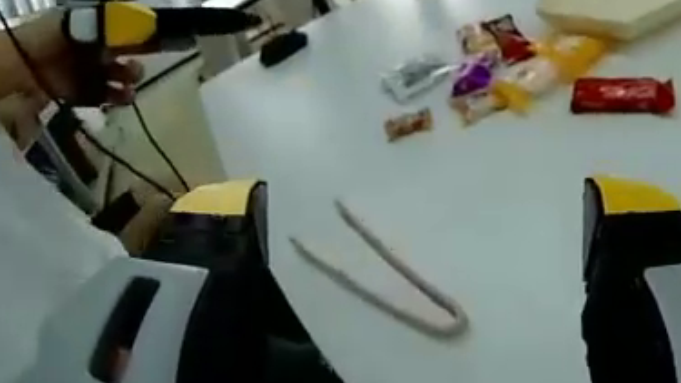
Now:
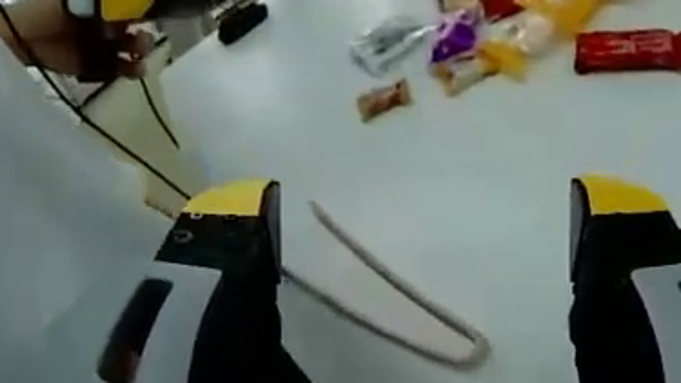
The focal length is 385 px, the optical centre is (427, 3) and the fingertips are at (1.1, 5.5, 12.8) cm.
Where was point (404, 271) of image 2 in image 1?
[407, 259]
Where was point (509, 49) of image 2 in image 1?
[517, 89]
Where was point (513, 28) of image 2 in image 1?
[523, 71]
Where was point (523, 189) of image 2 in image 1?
[524, 211]
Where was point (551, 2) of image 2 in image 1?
[559, 50]
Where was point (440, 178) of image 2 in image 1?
[449, 191]
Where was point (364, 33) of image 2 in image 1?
[395, 67]
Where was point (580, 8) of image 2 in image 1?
[583, 56]
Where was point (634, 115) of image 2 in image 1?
[616, 150]
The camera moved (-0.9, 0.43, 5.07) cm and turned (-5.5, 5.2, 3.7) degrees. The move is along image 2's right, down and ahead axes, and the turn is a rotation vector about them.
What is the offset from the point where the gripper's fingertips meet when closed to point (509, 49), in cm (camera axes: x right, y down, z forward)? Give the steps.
Match in image 1: (517, 89)
Lens distortion: too large to triangulate
Depth ≈ 27.8 cm
Right of the camera ≈ 6.1 cm
Down from the camera ≈ 3.4 cm
From the fingertips = (right, down, depth) - fingertips = (6.1, 3.4, 27.8) - (1.1, 5.5, 12.8) = (5.0, -2.1, 15.0) cm
Would closing now pinch that exact spot? no
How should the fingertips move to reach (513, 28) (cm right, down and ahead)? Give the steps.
Match in image 1: (523, 71)
Lens distortion: too large to triangulate
Depth ≈ 29.3 cm
Right of the camera ≈ 6.7 cm
Down from the camera ≈ 1.9 cm
From the fingertips = (right, down, depth) - fingertips = (6.7, 1.9, 29.3) - (1.1, 5.5, 12.8) = (5.6, -3.6, 16.5) cm
Would closing now pinch that exact spot? no
